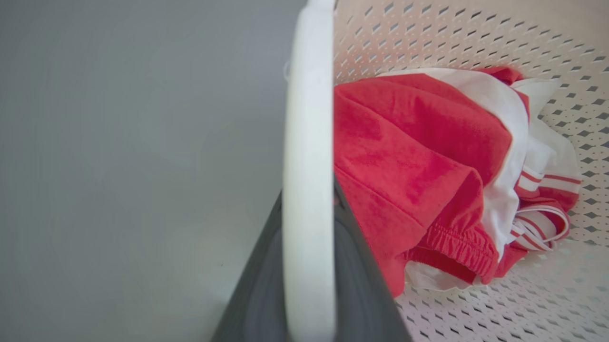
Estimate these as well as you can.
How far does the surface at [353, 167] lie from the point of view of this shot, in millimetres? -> ~119 millimetres
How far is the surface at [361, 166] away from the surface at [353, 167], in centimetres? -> ~0.5 centimetres
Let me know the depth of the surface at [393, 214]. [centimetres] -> ~11.5 centimetres
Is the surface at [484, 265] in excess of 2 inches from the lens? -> yes
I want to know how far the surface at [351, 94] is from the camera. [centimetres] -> ~13.3 centimetres
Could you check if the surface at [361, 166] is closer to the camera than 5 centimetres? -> no
